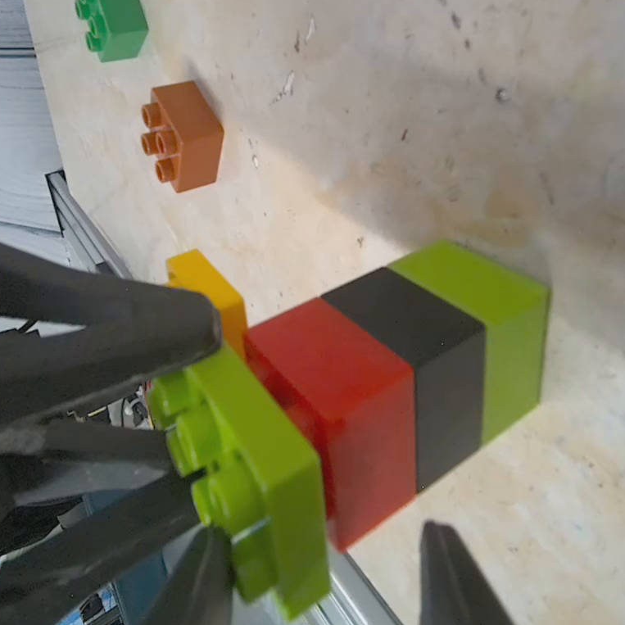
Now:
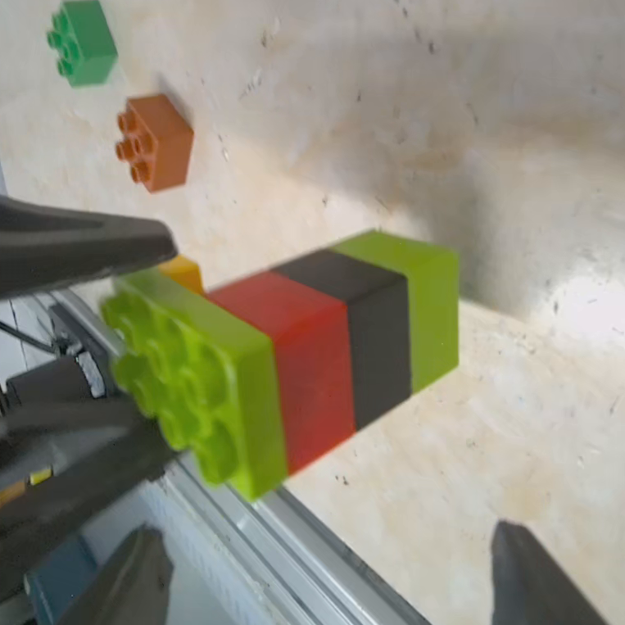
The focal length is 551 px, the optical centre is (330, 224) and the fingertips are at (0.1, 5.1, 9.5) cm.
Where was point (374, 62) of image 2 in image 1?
[425, 98]
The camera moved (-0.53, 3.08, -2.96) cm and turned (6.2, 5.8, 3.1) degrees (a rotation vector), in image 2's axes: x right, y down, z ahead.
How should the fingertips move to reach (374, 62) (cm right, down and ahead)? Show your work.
Match in image 1: (425, 98)
Lens distortion: small
With the camera's turn undone = (425, 98) rotated by (-6.2, -5.8, -3.1) degrees = (362, 157)
Parallax in y = 157 - 62 = 95 px
Pixels from centre = 157 - 224 = -67 px
Depth = (focal length * move down - pixels from centre * move ahead) / parallax = (551 * 3.08 - (-67) * (-2.96)) / 95 = (1697.08 - 198.32) / 95 = 1498.76 / 95 = 15.8 cm
Right of the camera: about 1.3 cm
Down from the camera: about -4.3 cm
From the fingertips = (right, down, depth) - fingertips = (1.3, -4.3, 15.8) - (0.1, 5.1, 9.5) = (1.2, -9.4, 6.3) cm
Would closing now pinch that exact spot? no
